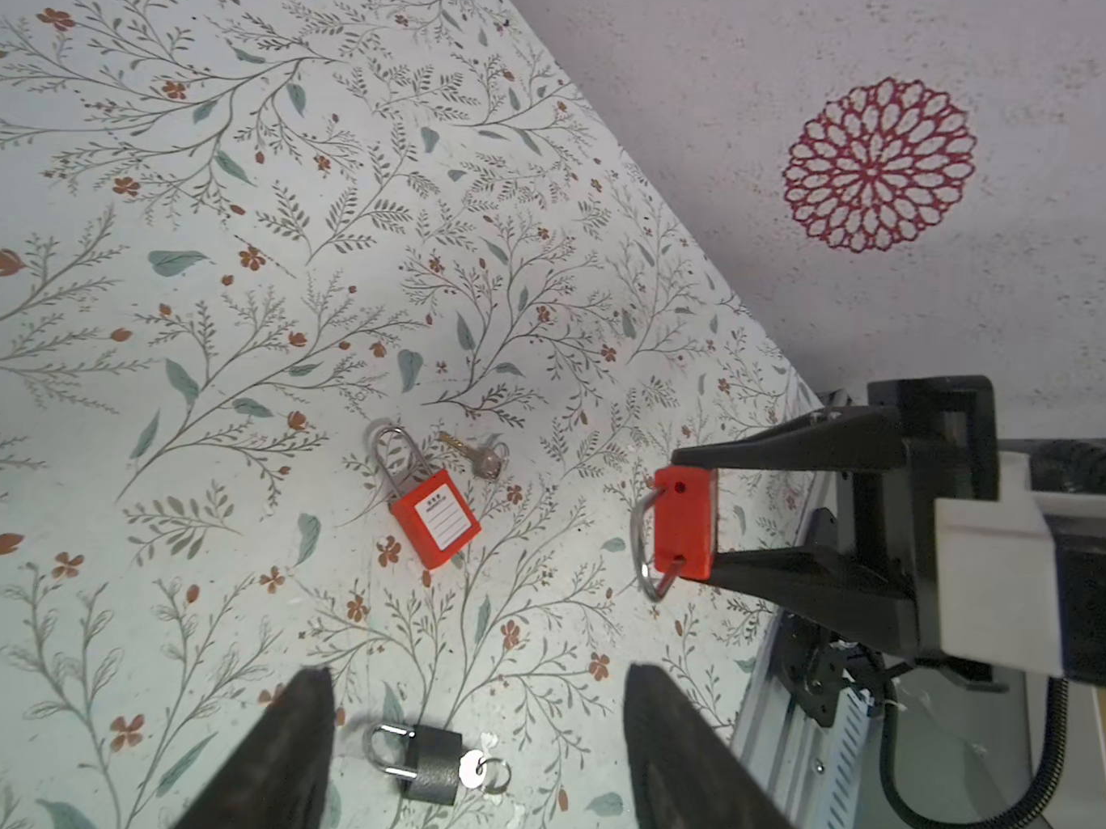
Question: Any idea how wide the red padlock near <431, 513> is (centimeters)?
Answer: The red padlock near <431, 513>: about 4.2cm.

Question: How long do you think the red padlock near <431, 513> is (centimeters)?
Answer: Estimated 9.1cm.

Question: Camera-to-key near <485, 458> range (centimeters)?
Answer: 39.0cm or so.

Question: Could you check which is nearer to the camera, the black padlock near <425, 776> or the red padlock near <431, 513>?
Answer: The black padlock is closest.

